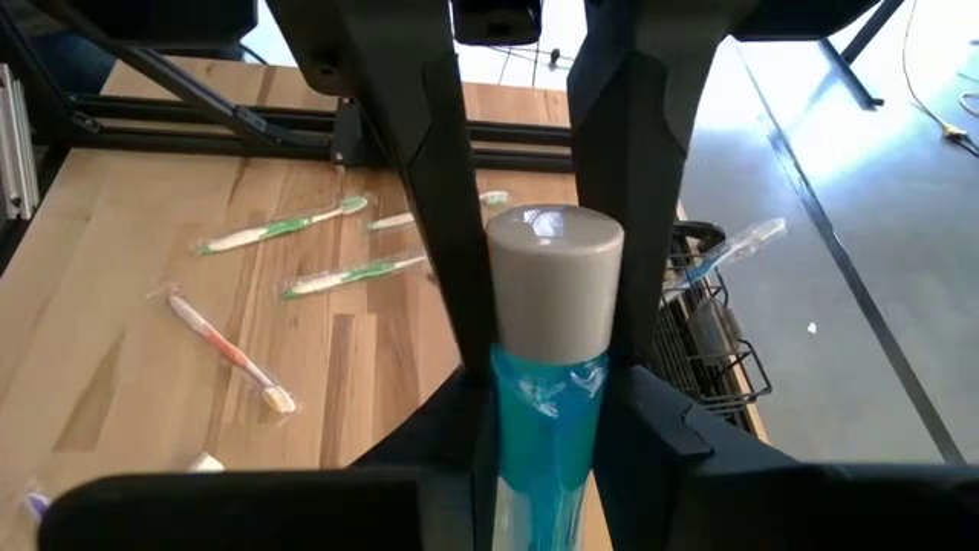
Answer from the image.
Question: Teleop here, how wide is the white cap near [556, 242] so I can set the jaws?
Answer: Roughly 19 mm

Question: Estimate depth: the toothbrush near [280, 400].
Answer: Roughly 456 mm

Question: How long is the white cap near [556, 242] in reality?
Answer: Roughly 27 mm

